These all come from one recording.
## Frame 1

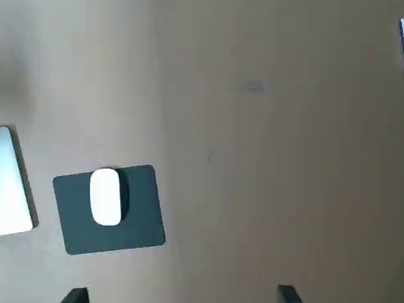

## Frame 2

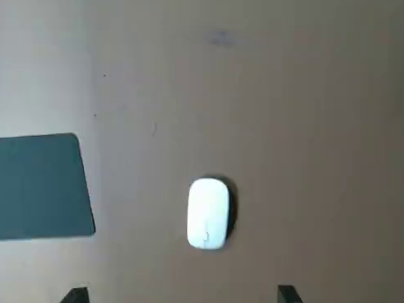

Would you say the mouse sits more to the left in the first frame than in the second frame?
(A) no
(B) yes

B

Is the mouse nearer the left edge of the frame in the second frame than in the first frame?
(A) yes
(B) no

B

